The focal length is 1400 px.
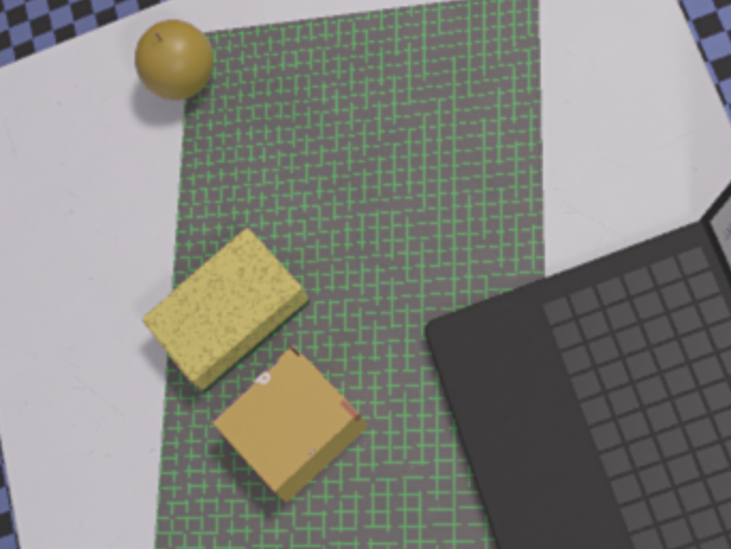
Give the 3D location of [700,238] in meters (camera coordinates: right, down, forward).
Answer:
(0.224, -0.023, 0.953)

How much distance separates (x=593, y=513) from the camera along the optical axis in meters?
0.89

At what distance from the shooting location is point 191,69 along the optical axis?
42.12 inches

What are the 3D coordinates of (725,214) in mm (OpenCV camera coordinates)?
(235, -38, 931)

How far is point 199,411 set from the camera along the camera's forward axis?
100.1 cm

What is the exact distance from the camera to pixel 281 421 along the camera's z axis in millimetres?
948

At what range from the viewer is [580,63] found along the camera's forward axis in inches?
41.09

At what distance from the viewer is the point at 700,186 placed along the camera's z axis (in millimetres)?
983

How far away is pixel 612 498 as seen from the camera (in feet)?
2.94

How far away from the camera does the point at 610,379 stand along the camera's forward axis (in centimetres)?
92.7

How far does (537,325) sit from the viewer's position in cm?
95.5
